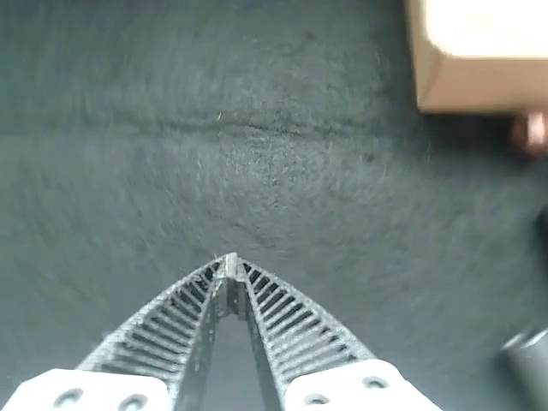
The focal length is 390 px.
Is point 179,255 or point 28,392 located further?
point 179,255

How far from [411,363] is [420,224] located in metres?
0.059

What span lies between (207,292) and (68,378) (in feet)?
0.144

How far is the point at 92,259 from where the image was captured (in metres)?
0.180

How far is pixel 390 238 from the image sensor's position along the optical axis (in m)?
0.174

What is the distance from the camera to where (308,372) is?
3.24 inches

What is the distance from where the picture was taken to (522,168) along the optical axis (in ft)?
0.594

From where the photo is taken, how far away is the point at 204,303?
0.349ft

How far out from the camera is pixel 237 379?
0.511ft

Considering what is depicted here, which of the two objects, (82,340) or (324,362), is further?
(82,340)

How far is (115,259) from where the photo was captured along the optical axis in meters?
0.178

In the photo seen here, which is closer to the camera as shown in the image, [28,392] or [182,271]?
[28,392]

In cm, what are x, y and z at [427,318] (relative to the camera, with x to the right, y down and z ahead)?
(6.6, 4.9, 15.9)

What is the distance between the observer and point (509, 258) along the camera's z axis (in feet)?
0.546

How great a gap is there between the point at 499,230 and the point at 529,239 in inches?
0.49

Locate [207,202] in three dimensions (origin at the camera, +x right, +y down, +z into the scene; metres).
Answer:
(-0.028, 0.002, 0.185)

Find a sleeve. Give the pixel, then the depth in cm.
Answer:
[527, 360], 14.7 cm

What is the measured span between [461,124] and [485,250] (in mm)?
64
